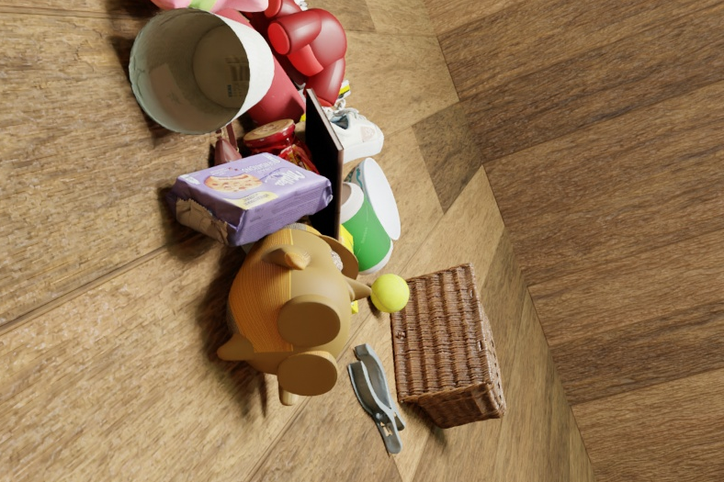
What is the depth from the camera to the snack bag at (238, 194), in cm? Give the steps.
Edges: (176, 220), (328, 179)
Physical size parallel to the image plane ≈ 17.6 cm
Size in pixels = √((328 − 176)² + (220 − 179)²) = 157 px
Focal length ≈ 840 px
Depth = focal length × physical size / size in pixels = 840 × 17.6 / 157 = 94.2 cm
